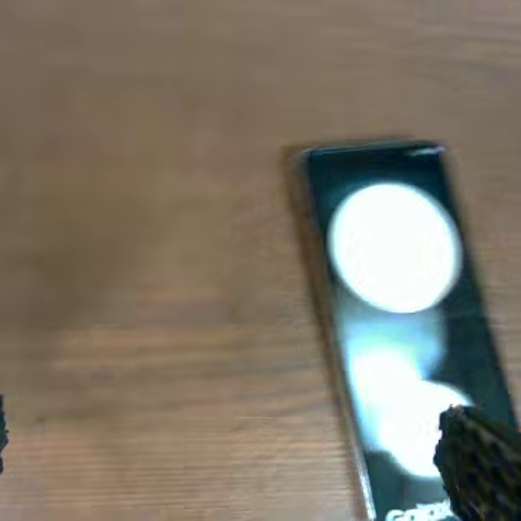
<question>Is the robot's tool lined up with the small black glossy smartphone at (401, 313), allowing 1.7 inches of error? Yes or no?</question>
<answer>No</answer>
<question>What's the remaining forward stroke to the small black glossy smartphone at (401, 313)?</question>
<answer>Approximately 9.6 centimeters</answer>
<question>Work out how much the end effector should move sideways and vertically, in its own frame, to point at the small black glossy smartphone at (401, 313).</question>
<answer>Right 7.2 centimeters, down 3.3 centimeters</answer>
